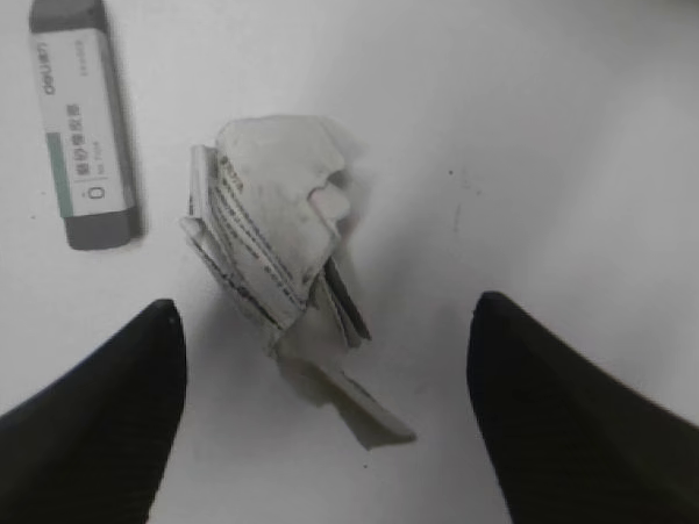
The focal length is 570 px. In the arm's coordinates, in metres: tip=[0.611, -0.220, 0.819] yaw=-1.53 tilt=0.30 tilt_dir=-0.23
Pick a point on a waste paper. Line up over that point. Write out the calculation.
Waste paper: at (283, 257)
Where the gripper would land: (320, 305)
Gap right in the image ≈ -0.010 m
Gap up in the image ≈ 0.013 m
Image right, in the arm's axes = (cos(yaw), sin(yaw)) = (cos(-1.53), sin(-1.53)) = (0.041, -0.999)
Image up, in the arm's axes = (-sin(yaw), cos(yaw)) = (0.999, 0.041)
Move = gap right × image right + gap up × image up = -0.010 × (0.041, -0.999) + 0.013 × (0.999, 0.041) = (0.013, 0.011) m
Goal = tip + move = (0.611, -0.220) + (0.013, 0.011) = (0.624, -0.209) m
Distance to move = √(0.013² + 0.011²) = 0.017 m
Lined up before moving (within 0.02 m)? 0.017 < 0.02, so yes
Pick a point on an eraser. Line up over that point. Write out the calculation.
Eraser: at (79, 181)
Where the gripper would land: (320, 305)
Gap right in the image ≈ -0.058 m
Gap up in the image ≈ 0.033 m
Image right, in the arm's axes = (cos(yaw), sin(yaw)) = (cos(-1.53), sin(-1.53)) = (0.041, -0.999)
Image up, in the arm's axes = (-sin(yaw), cos(yaw)) = (0.999, 0.041)
Move = gap right × image right + gap up × image up = -0.058 × (0.041, -0.999) + 0.033 × (0.999, 0.041) = (0.031, 0.059) m
Goal = tip + move = (0.611, -0.220) + (0.031, 0.059) = (0.642, -0.161) m
Distance to move = √(0.031² + 0.059²) = 0.067 m
Lined up before moving (within 0.02 m)? 0.067 ≥ 0.02, so no
